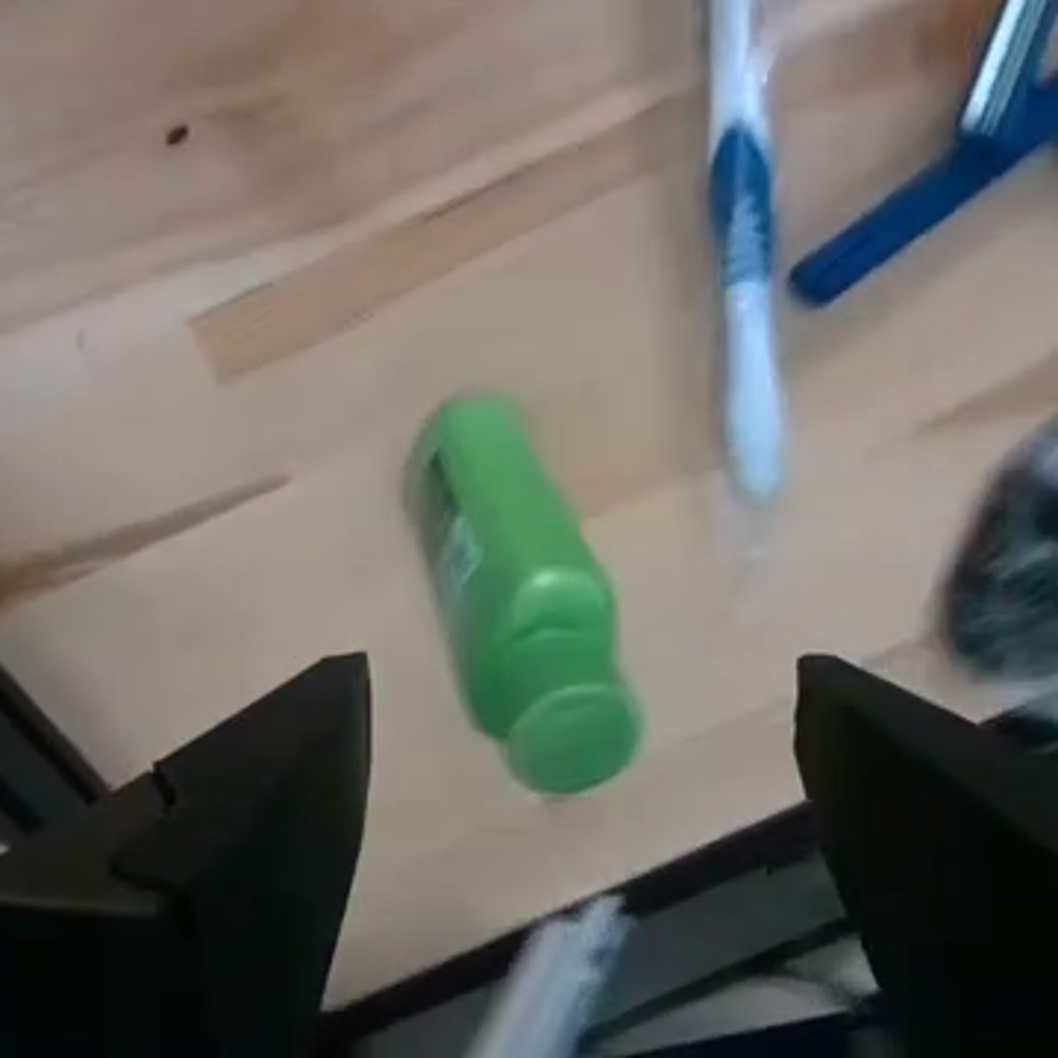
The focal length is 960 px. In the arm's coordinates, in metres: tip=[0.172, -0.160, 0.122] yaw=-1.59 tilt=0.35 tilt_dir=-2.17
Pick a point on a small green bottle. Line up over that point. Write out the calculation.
Small green bottle: at (527, 598)
Where the gripper would land: (374, 347)
Gap right in the picture ≈ 0.010 m
Gap up in the picture ≈ -0.018 m
Picture right, in the arm's axes = (cos(yaw), sin(yaw)) = (cos(-1.59), sin(-1.59)) = (-0.019, -1.000)
Picture up, in the arm's axes = (-sin(yaw), cos(yaw)) = (1.000, -0.019)
Move = gap right × picture right + gap up × picture up = 0.010 × (-0.019, -1.000) + (-0.018) × (1.000, -0.019) = (-0.018, -0.010) m
Target = tip + move = (0.172, -0.160) + (-0.018, -0.010) = (0.154, -0.170) m
Length of the move = √((-0.018)² + (-0.010)²) = 0.021 m
Lined up before the move (within 0.02 m)? 0.021 ≥ 0.02, so no
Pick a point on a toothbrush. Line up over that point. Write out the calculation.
Toothbrush: at (736, 77)
Where the gripper would land: (374, 347)
Gap right in the picture ≈ 0.076 m
Gap up in the picture ≈ 0.054 m
Picture right, in the arm's axes = (cos(yaw), sin(yaw)) = (cos(-1.59), sin(-1.59)) = (-0.019, -1.000)
Picture up, in the arm's axes = (-sin(yaw), cos(yaw)) = (1.000, -0.019)
Move = gap right × picture right + gap up × picture up = 0.076 × (-0.019, -1.000) + 0.054 × (1.000, -0.019) = (0.053, -0.077) m
Target = tip + move = (0.172, -0.160) + (0.053, -0.077) = (0.225, -0.237) m
Length of the move = √(0.053² + (-0.077)²) = 0.093 m
Lined up before the move (within 0.02 m)? 0.093 ≥ 0.02, so no
